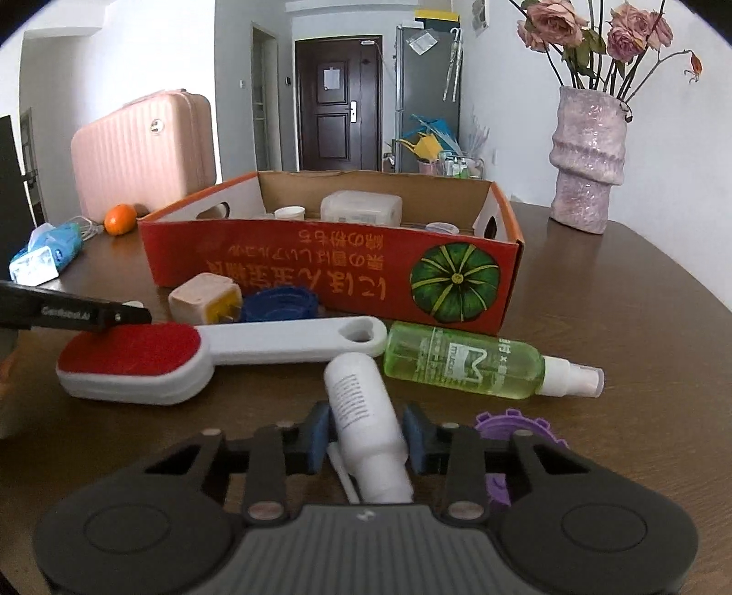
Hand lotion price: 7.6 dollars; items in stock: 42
Q: Can you tell how far the white bottle at (358, 398) is from the camera? (in cm) Roughly is fine.
A: 13
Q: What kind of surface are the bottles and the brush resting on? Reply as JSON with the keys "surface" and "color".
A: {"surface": "table", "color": "brown"}
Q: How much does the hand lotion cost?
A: The hand lotion costs 7.6 dollars.
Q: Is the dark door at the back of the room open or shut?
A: The dark door at the back is shut.
Q: how far away is the red-and-white lint brush at (132, 362) from the camera in this shot
(in cm) Roughly is fine.
A: 16
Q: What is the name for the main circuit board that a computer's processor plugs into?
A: The motherboard
Q: For this image, determine the depth of point (610, 305). (in cm) Roughly is fine.
A: 27
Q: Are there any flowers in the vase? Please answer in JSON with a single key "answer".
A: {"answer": "yes"}
